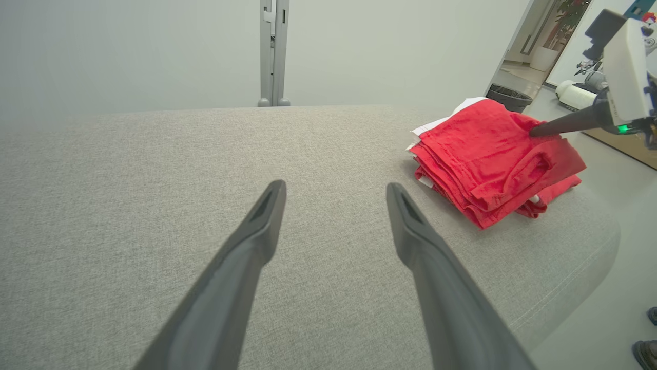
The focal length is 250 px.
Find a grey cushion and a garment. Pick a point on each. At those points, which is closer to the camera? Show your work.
Grey cushion: pixel (133, 188), depth: about 25.3 cm
Garment: pixel (491, 166), depth: about 30.0 cm
Comparison: 25.3 < 30.0
Closer to the camera: grey cushion
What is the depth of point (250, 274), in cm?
7.1
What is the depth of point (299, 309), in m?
0.20
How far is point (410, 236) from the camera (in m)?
0.08
